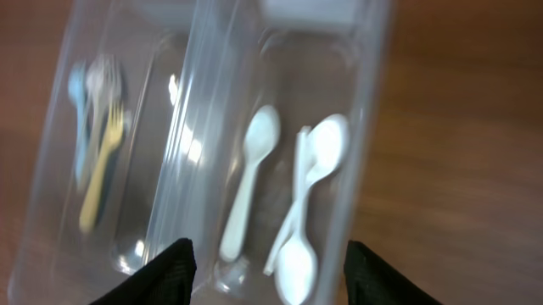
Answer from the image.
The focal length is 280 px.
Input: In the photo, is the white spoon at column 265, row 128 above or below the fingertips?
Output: above
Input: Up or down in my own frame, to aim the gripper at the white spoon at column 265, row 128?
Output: down
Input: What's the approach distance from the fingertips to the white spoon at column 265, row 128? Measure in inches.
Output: 8.1 inches
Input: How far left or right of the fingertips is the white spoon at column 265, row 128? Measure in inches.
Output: left by 0.2 inches
